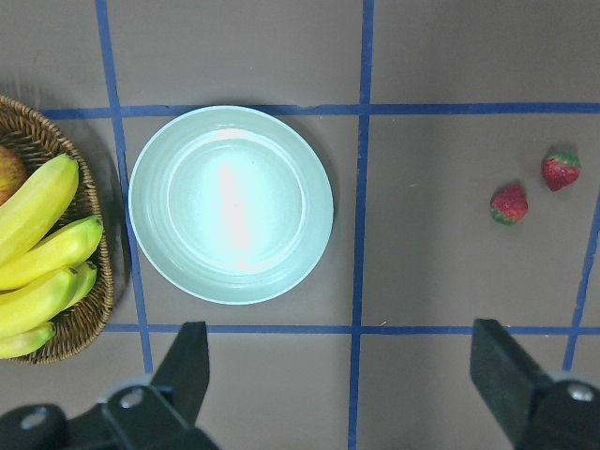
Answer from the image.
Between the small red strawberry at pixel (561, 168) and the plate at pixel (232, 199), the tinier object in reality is the small red strawberry.
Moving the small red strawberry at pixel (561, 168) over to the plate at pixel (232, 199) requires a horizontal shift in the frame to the left.
